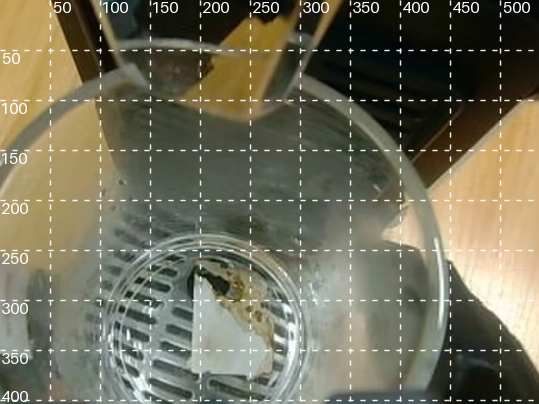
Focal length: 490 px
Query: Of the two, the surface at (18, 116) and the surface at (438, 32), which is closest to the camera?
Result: The surface at (438, 32).
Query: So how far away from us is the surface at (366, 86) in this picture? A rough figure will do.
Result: 9 centimeters.
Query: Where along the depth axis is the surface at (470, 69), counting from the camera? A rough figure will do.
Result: 9 centimeters.
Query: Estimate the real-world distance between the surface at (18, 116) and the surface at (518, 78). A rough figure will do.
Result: 18 centimeters.
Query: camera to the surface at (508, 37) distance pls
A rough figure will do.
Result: 8 centimeters.
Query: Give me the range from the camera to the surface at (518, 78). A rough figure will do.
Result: 8 centimeters.
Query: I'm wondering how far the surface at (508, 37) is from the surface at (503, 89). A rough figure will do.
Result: 1 centimeter.
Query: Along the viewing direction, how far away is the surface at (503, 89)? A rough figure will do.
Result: 9 centimeters.
